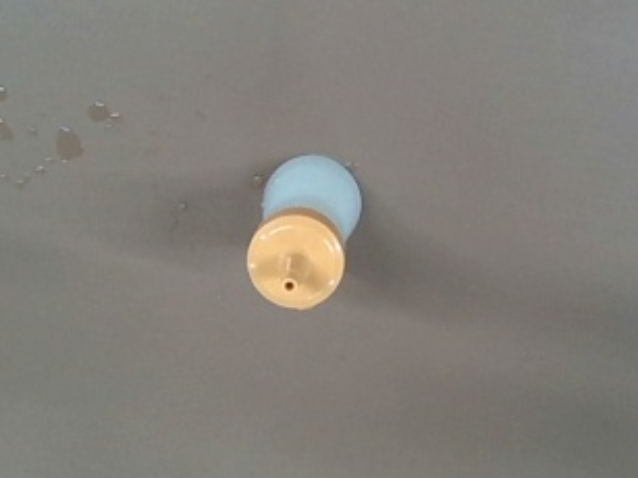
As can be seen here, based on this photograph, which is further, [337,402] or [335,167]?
[337,402]

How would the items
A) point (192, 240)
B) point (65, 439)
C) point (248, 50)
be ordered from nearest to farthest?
1. point (248, 50)
2. point (192, 240)
3. point (65, 439)

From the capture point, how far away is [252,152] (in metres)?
0.58

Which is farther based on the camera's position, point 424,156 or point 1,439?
point 1,439

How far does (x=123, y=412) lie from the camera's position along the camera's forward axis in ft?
2.11

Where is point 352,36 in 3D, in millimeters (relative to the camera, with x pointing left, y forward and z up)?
(-23, 561, 142)

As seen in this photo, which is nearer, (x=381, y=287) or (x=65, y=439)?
(x=381, y=287)

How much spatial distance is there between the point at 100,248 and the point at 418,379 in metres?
0.26

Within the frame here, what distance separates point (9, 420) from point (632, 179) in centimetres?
51.5

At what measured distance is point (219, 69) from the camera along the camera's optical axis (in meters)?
0.57

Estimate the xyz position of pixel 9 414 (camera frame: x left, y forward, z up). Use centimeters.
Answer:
(24.6, 64.7, -13.9)

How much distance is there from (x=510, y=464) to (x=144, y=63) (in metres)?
0.41

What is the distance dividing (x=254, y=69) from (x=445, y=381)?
27.6 centimetres

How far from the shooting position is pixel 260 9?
0.56 metres

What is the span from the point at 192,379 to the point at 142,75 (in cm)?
23.4

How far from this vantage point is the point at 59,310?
623mm

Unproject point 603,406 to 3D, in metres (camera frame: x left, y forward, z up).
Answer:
(-0.221, 0.619, -0.130)

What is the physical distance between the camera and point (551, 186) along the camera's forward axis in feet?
1.90

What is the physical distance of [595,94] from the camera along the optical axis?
1.844ft

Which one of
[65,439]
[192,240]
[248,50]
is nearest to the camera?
[248,50]

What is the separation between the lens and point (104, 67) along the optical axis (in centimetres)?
57.5

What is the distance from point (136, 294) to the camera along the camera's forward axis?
61.6cm

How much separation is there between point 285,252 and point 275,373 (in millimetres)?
216
